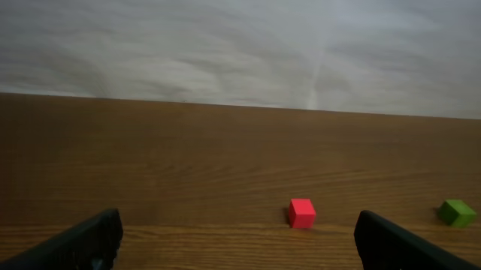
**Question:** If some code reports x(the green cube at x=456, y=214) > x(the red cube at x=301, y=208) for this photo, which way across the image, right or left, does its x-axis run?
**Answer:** right

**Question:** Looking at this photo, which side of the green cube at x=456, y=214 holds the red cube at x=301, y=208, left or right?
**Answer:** left

